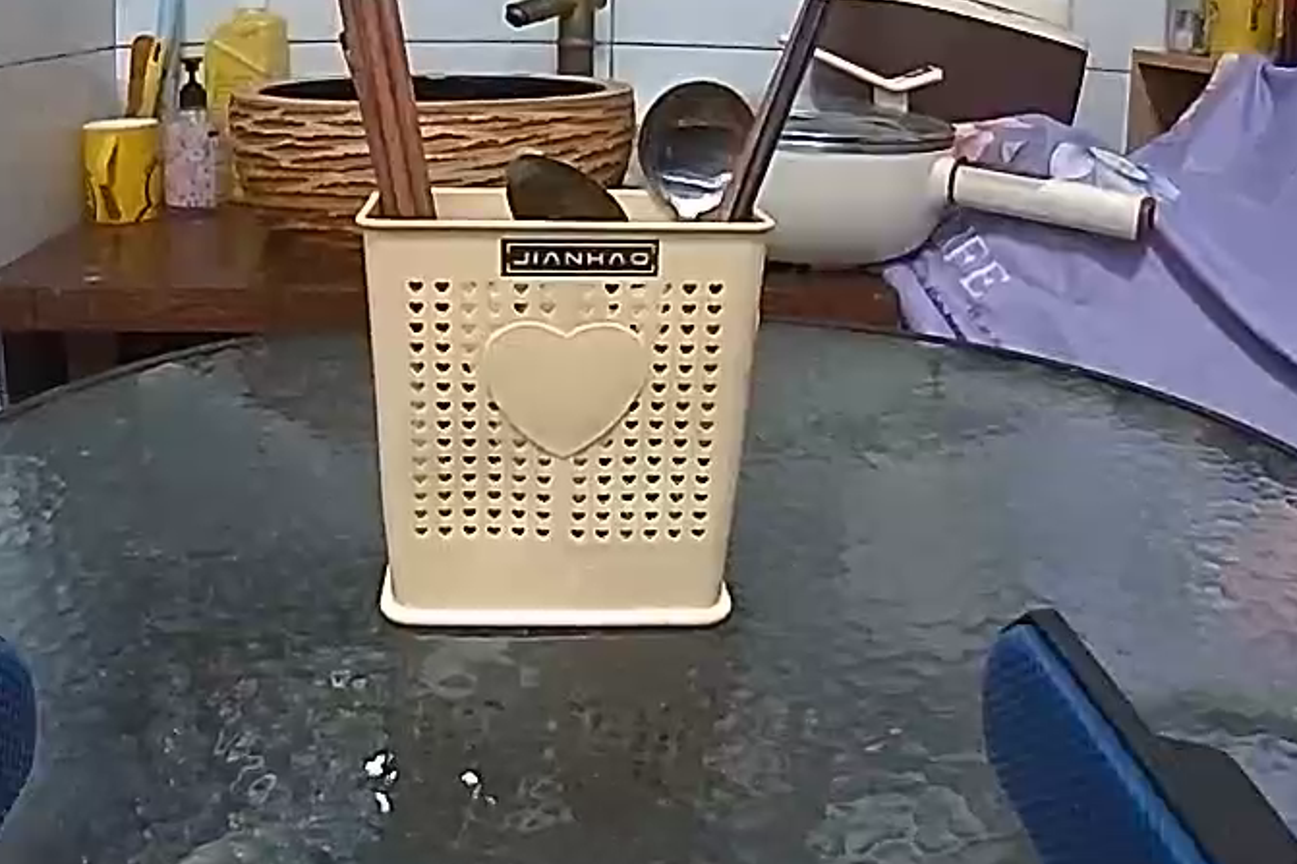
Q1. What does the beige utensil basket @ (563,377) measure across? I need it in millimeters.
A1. Approximately 131 mm.

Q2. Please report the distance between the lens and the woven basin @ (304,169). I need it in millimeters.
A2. Depth: 997 mm.

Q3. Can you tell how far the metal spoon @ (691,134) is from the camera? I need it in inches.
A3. The camera is 17.6 in from the metal spoon @ (691,134).

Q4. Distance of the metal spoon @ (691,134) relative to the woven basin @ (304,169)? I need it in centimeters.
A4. ~60.3 cm

